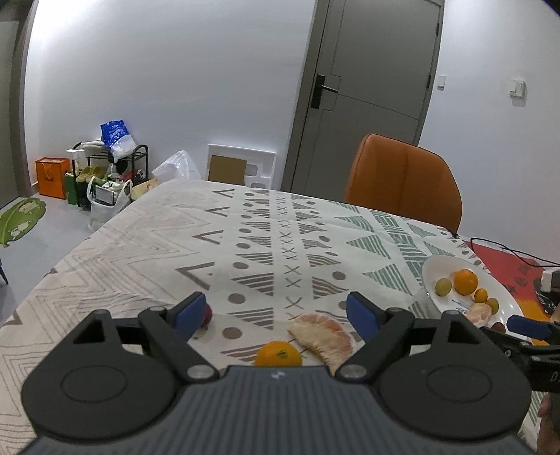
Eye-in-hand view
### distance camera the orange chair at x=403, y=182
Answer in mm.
803 millimetres

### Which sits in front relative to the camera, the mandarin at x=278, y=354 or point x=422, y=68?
The mandarin at x=278, y=354

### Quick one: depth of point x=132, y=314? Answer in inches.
8.6 inches

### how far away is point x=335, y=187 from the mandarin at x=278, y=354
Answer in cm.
168.8 centimetres

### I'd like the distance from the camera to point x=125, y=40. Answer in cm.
123.5 centimetres

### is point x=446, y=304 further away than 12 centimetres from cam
Yes

